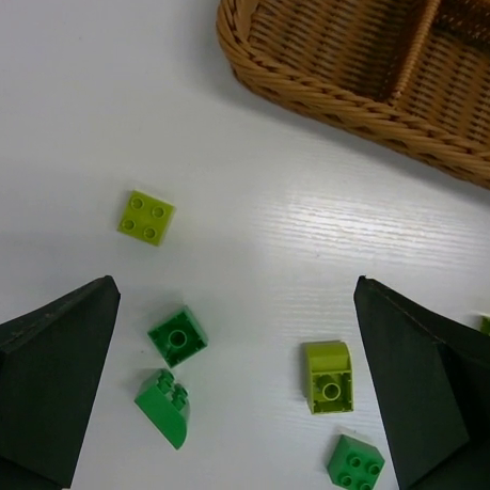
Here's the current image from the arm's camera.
After turning this image a quarter turn clockwise, is the lime slope above or below the dark green brick near (177, 336)?
A) below
B) above
=> A)
Suppose the dark green brick near (177, 336) was accidentally set down in the lime slope's spot. To return it, should it go right or left in this view?
A) right
B) left
=> B)
Which word, right or left, makes 'the lime square is not to the ___ of the gripper' true from the camera's view?
A) left
B) right
=> B)
Pulling a blind down over this picture from the top, which disappears first: the lime slope or the lime square?
A) the lime square
B) the lime slope
=> A)
